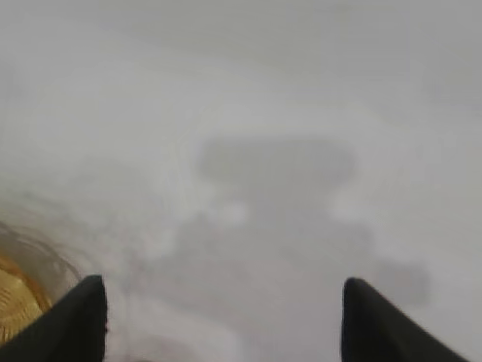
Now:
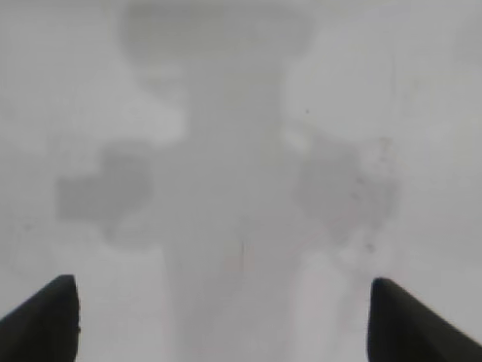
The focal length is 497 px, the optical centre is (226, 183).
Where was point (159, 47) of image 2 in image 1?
[434, 243]
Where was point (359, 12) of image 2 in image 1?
out of view
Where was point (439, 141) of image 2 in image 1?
out of view
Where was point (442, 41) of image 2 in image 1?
out of view
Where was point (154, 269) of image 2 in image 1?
out of view
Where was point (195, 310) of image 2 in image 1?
out of view
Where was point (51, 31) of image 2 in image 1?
[343, 209]
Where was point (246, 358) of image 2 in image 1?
out of view
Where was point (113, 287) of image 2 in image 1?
out of view
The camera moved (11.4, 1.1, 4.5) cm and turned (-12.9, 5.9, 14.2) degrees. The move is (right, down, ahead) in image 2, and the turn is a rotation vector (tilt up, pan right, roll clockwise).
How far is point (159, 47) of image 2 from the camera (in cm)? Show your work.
Same point in image 1: (434, 243)
Lens distortion: small
Corrected for the turn = (434, 243) rotated by (12.9, -5.9, -14.2) degrees = (372, 86)
Parallax in x = 372 - 159 = 213 px
Pixels from centre = 372 - 226 = 146 px
Depth = (focal length · move right - pixels from centre · move ahead) / parallax = (497 · 11.4 - 146 · 4.5) / 213 = (5665.8 - 657) / 213 = 5008.8 / 213 = 23.5 cm
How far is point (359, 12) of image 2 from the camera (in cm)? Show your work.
Same point in image 1: out of view, so can't triangulate
Depth by eye ≈ 23.8 cm
